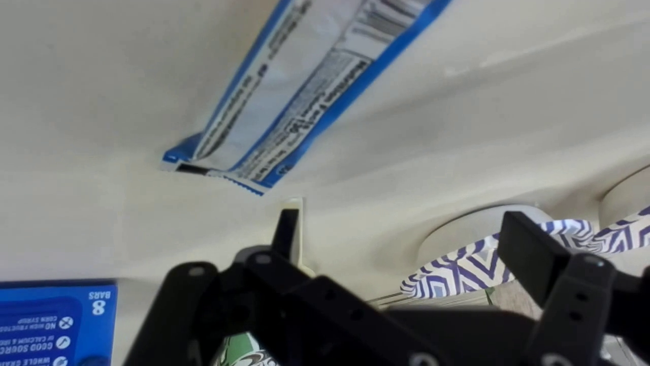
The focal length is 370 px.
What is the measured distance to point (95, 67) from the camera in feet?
0.381

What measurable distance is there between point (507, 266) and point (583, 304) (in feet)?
0.222

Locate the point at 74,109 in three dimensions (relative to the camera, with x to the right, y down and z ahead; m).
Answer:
(-0.087, -0.026, 0.128)

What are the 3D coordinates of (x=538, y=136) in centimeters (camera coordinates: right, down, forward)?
(11.4, -2.6, 20.3)

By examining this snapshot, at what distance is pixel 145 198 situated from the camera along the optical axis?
182 mm

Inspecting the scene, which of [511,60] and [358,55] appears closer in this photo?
[358,55]

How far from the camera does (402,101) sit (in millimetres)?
157

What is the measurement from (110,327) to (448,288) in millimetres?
282

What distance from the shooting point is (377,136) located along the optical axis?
0.574ft

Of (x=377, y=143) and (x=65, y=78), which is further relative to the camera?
(x=377, y=143)

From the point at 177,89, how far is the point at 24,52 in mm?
42

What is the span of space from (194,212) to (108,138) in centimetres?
7.0

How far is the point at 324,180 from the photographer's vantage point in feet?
0.657

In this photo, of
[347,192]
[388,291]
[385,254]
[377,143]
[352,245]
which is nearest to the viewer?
[377,143]

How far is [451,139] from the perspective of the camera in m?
0.190

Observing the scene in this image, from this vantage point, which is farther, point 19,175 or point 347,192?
point 347,192

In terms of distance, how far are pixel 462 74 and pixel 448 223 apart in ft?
0.523

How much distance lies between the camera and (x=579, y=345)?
2.90 inches

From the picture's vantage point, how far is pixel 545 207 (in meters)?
0.303

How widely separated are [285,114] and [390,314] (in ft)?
0.233

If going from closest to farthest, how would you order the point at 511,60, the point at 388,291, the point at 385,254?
the point at 511,60
the point at 385,254
the point at 388,291

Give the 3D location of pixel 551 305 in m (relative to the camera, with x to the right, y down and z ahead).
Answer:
(0.053, 0.029, 0.088)

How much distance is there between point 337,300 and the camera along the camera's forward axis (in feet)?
0.294
